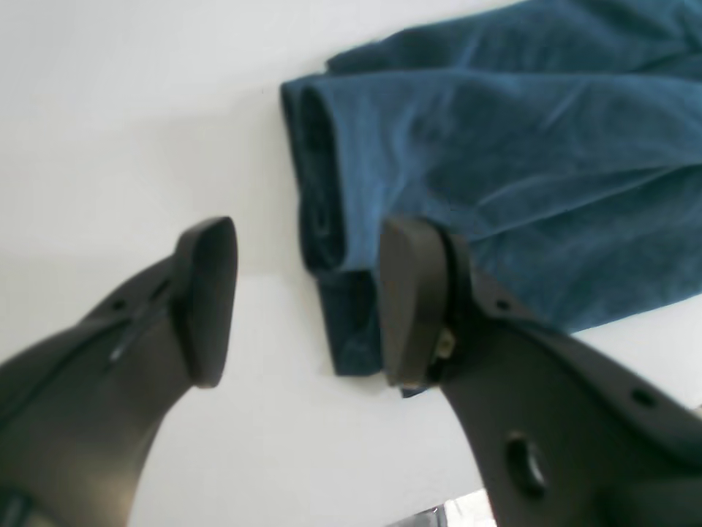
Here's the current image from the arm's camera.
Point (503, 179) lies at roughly 17.6 cm from the camera.
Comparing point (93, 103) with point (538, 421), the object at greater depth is point (93, 103).
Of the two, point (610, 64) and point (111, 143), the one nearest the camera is point (111, 143).
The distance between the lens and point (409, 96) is 14.8 cm.
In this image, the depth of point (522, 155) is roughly 17.3 cm.
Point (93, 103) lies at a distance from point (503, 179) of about 17.3 cm.
